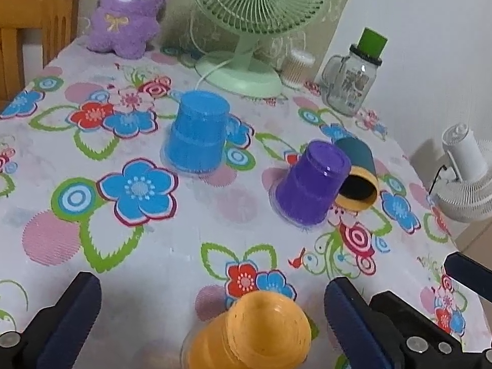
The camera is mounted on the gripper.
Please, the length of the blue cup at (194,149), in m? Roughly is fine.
0.09 m.
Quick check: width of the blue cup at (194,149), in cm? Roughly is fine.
6 cm.
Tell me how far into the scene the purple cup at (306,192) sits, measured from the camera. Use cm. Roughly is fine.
32 cm.
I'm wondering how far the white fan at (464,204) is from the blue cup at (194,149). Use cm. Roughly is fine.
80 cm.
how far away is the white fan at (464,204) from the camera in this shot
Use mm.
658 mm.
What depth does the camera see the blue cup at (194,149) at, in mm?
331 mm.
